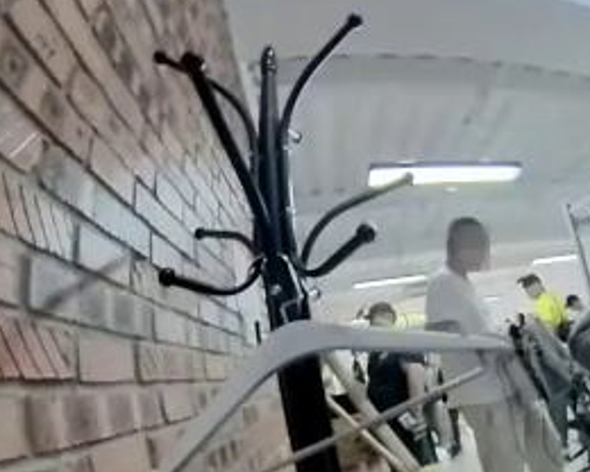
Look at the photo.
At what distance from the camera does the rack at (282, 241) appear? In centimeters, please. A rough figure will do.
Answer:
42 cm.
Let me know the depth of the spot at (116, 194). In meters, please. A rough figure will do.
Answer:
0.50 m.
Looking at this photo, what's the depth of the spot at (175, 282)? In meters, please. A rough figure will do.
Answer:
0.39 m.
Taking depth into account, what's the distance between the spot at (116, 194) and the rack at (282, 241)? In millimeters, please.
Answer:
255 mm.
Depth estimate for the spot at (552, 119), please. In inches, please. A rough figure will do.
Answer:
85 in.
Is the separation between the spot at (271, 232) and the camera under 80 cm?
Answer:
Yes.
